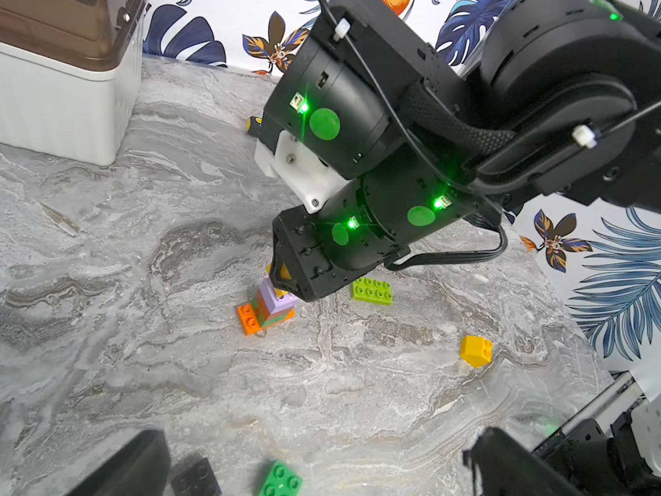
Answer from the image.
**fingers to the green brick located at [283, 485] how far
(in m) Answer in a sentence.**
The Euclidean distance from the gripper fingertips to the green brick located at [283, 485] is 0.258 metres.

